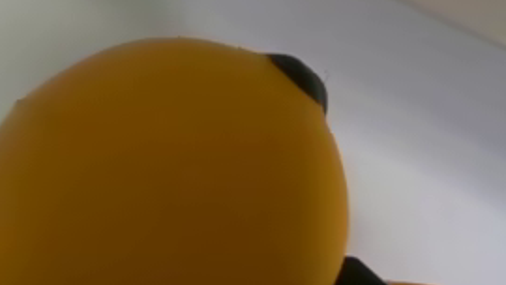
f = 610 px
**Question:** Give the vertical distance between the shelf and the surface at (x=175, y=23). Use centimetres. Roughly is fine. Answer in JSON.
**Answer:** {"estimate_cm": 0}

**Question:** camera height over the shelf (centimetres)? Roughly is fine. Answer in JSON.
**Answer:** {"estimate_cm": 18}

